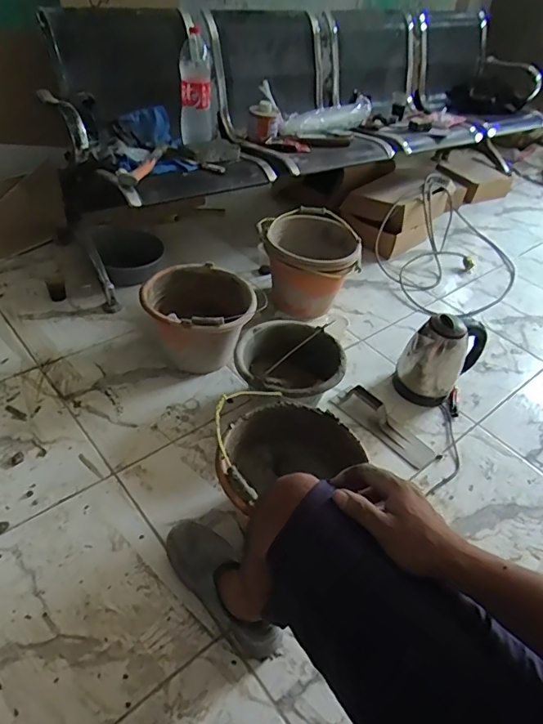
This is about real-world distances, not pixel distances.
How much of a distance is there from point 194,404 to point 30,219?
983mm

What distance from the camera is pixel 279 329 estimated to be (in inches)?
48.66

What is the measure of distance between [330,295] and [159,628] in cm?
95.9

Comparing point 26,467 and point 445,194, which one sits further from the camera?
point 445,194

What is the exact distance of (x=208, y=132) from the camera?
156.1cm

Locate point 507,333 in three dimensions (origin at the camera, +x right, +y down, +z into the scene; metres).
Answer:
(0.767, -0.092, 1.594)

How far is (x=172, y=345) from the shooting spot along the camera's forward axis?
1.225m

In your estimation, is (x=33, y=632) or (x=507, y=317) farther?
(x=507, y=317)

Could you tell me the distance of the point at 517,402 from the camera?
1.360m

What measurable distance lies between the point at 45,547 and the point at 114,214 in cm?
114.7

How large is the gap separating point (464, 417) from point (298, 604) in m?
0.941

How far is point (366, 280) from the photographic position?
175.6 centimetres

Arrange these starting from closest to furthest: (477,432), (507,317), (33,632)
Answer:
1. (33,632)
2. (477,432)
3. (507,317)

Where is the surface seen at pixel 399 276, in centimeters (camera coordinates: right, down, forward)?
(46.5, -31.0, 178.0)

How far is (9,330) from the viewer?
137.4 cm

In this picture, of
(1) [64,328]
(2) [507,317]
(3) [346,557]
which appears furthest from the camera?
(2) [507,317]

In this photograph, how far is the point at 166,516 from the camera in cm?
99.7

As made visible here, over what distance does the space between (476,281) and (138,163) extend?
1.259m

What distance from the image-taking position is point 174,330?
3.850ft

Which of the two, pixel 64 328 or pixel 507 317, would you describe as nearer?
pixel 64 328

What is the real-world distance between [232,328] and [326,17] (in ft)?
5.564

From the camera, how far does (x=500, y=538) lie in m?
1.043

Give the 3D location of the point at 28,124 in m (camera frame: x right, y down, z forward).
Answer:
(-0.837, -0.817, 1.686)
